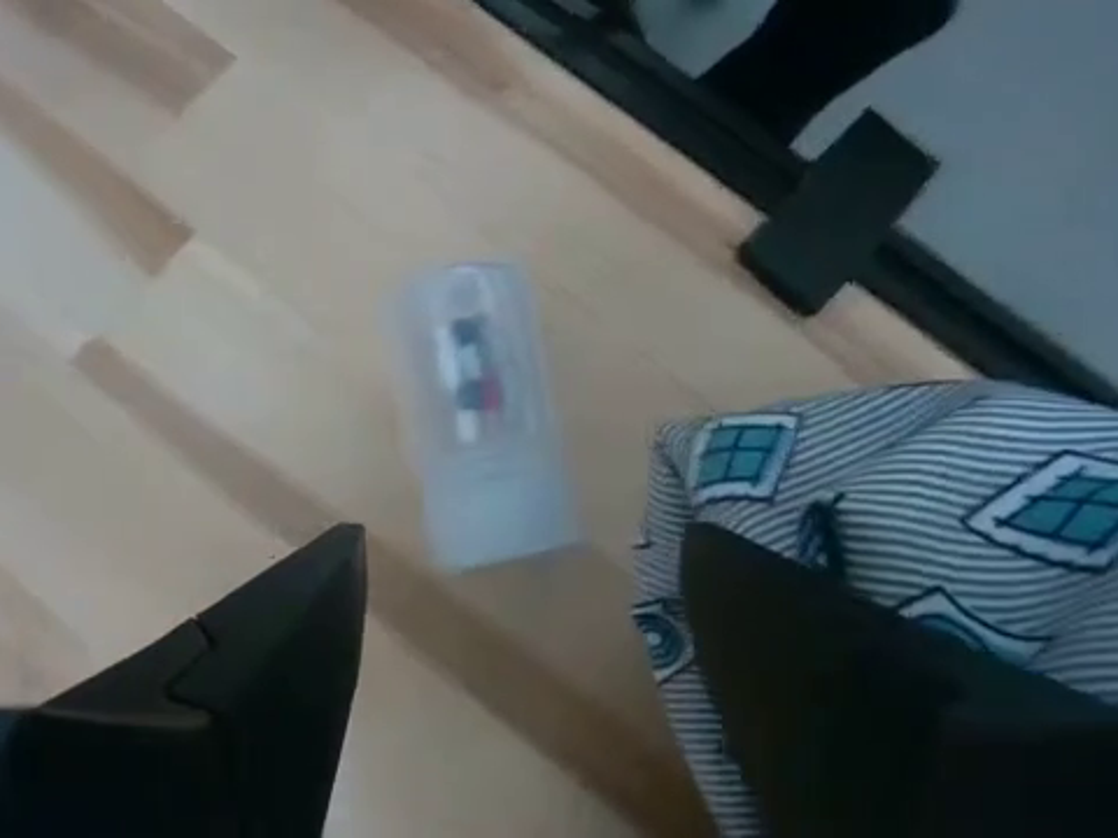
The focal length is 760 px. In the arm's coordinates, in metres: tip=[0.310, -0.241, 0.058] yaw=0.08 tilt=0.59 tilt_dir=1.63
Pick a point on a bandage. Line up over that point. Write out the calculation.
Bandage: pixel (928, 524)
Spot straight below the gripper: (507, 579)
Gap right in the picture ≈ 0.054 m
Gap up in the picture ≈ 0.004 m
Picture right, in the arm's axes = (cos(yaw), sin(yaw)) = (cos(0.08), sin(0.08)) = (0.997, 0.080)
Picture up, in the arm's axes = (-sin(yaw), cos(yaw)) = (-0.080, 0.997)
Move = gap right × picture right + gap up × picture up = 0.054 × (0.997, 0.080) + 0.004 × (-0.080, 0.997) = (0.054, 0.008) m
New position = tip + move = (0.310, -0.241) + (0.054, 0.008) = (0.364, -0.233) m
Distance to move = √(0.054² + 0.008²) = 0.055 m
Already lined up (within 0.02 m)? 0.055 ≥ 0.02, so no
